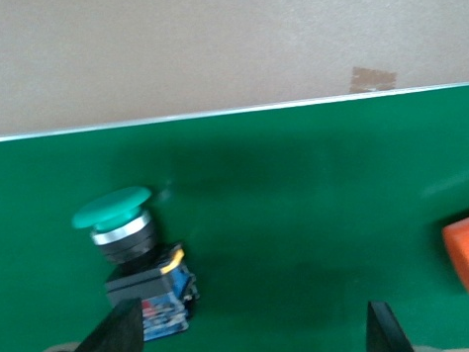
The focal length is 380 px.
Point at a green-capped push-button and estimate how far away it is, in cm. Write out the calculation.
Pixel: (110, 212)
Edges: (73, 227), (149, 195)
Apparent size = sqrt((149 - 73)^2 + (227 - 195)^2) = 82 px
Real size ≈ 4.1 cm
Depth = focal length * real size / apparent size = 380 * 4.1 / 82 = 19.0 cm
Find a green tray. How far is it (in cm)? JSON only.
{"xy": [308, 209], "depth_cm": 20.3}
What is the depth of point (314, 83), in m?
0.257
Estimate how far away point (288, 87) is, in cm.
25.9
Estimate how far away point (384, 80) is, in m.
0.254
